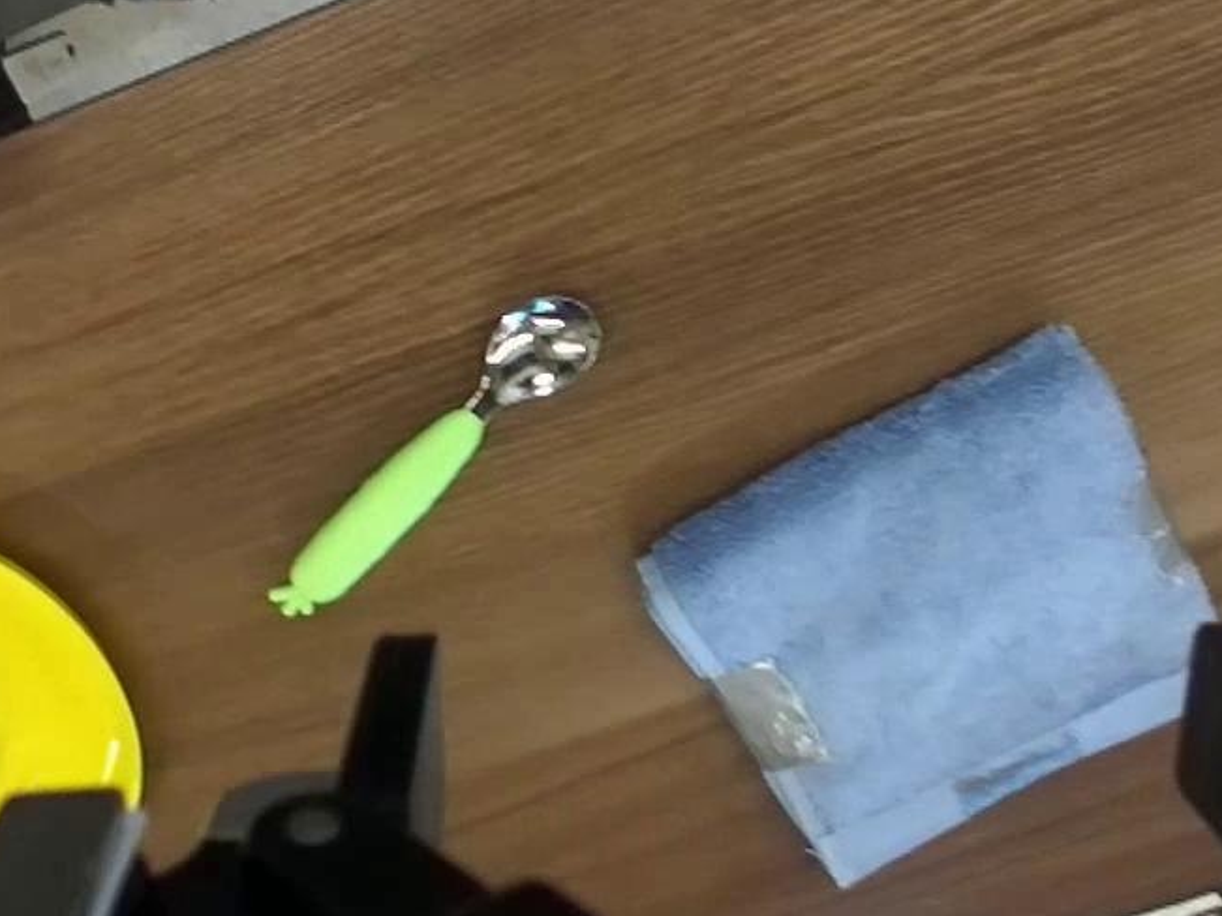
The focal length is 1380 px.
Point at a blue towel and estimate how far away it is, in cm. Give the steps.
Location: (933, 603)
Edges: (734, 717), (1153, 500)
Size in the image = sqrt((1153 - 734)^2 + (717 - 500)^2) = 472 px
Physical size ≈ 16.3 cm
Depth = focal length * physical size / size in the image = 1380 * 16.3 / 472 = 47.7 cm
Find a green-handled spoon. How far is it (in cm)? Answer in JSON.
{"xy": [543, 344], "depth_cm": 45.0}
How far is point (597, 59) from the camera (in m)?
0.42
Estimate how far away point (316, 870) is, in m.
0.11
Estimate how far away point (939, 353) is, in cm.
47.2
